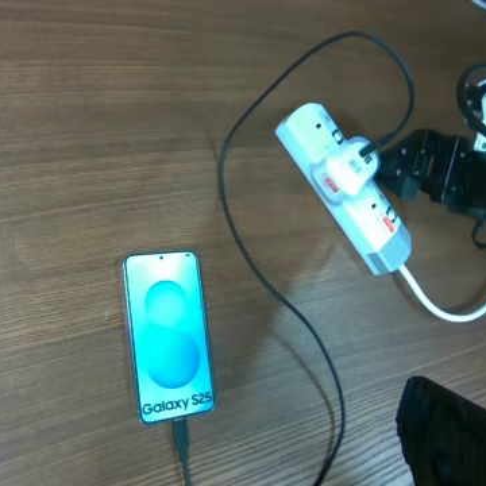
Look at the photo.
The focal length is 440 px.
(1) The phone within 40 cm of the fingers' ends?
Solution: Yes.
